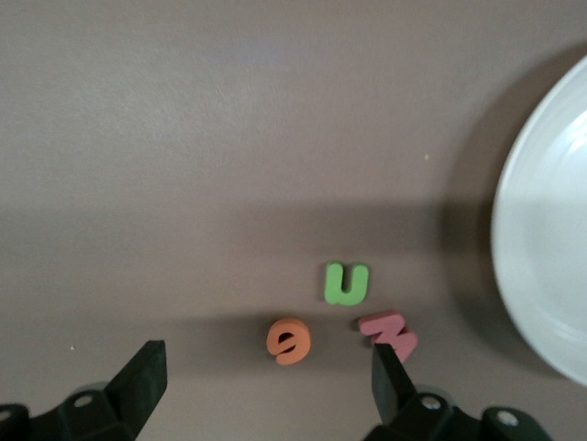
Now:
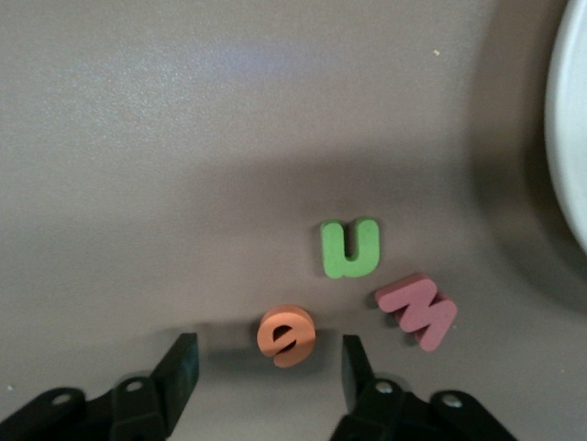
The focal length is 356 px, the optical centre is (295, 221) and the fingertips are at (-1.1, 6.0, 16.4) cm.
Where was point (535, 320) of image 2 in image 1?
[472, 356]
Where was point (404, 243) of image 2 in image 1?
[386, 286]
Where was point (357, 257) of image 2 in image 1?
[349, 291]
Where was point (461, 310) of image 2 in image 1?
[420, 341]
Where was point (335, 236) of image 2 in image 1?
[336, 273]
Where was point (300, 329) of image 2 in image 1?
[300, 338]
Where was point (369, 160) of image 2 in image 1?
[369, 221]
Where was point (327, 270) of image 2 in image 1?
[327, 297]
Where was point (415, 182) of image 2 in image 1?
[400, 242]
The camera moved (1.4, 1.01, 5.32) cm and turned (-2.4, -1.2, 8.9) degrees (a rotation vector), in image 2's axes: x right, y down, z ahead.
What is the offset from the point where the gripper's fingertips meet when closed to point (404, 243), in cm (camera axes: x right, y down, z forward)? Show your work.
In image 1: (386, 286)
Lens distortion: small, but the parallax is too slight for a reliable depth
Estimated depth ≈ 15.3 cm
Right of the camera = (x − centre x) × depth ÷ focal length = (404 − 295) × 15.3 ÷ 356 = 4.7 cm
Down from the camera = (y − centre y) × depth ÷ focal length = (243 − 221) × 15.3 ÷ 356 = 0.9 cm
From the fingertips = (right, down, depth) − fingertips = (4.7, 0.9, 15.3) − (-1.1, 6.0, 16.4) = (5.8, -5.1, -1.1) cm
Between the fingers? no
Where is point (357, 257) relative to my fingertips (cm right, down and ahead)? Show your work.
In image 1: (349, 291)
Lens distortion: small
With the camera's turn undone = (349, 291) rotated by (2.4, 1.2, -8.9) degrees = (365, 266)
Parallax in y = 266 − 257 = 9 px, too small to triangulate
Estimated depth ≈ 14.8 cm
Right of the camera = (x − centre x) × depth ÷ focal length = (357 − 295) × 14.8 ÷ 356 = 2.6 cm
Down from the camera = (y − centre y) × depth ÷ focal length = (257 − 221) × 14.8 ÷ 356 = 1.5 cm
From the fingertips = (right, down, depth) − fingertips = (2.6, 1.5, 14.8) − (-1.1, 6.0, 16.4) = (3.7, -4.5, -1.6) cm
Between the fingers? no
